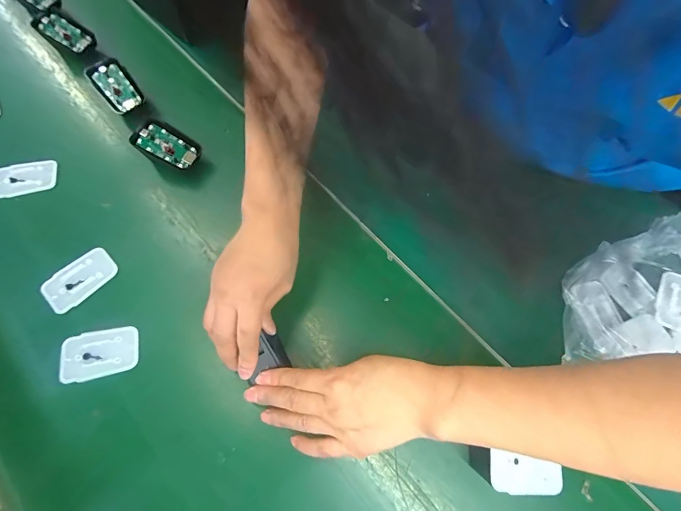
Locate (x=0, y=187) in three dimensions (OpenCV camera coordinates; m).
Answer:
(-0.393, -0.078, 0.402)

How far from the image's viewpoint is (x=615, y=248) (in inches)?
13.91

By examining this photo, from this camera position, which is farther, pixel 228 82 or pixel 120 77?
pixel 228 82

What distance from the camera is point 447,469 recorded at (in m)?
0.293

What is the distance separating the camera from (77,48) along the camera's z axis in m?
0.480

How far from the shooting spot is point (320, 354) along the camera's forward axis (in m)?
0.348

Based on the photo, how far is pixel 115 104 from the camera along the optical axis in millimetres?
438

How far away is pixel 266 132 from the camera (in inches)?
11.95

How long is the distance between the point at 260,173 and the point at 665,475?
1.096ft

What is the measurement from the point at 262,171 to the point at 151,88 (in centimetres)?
26.7

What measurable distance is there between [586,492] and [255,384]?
0.993ft

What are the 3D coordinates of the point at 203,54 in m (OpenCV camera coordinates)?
(-0.196, -0.286, 0.499)

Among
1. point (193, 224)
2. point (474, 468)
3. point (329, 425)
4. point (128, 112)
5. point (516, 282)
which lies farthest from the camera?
point (128, 112)

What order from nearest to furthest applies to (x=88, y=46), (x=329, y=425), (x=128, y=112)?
1. (x=329, y=425)
2. (x=128, y=112)
3. (x=88, y=46)

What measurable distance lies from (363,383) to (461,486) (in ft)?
0.434

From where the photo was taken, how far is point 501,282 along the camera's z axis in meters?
0.340

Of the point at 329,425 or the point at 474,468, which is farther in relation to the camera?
the point at 474,468

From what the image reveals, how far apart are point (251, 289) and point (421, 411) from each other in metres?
0.158

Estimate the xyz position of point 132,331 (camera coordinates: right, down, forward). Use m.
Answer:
(-0.208, 0.077, 0.342)

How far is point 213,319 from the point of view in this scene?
0.291 meters

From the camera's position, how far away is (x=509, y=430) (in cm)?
21.8
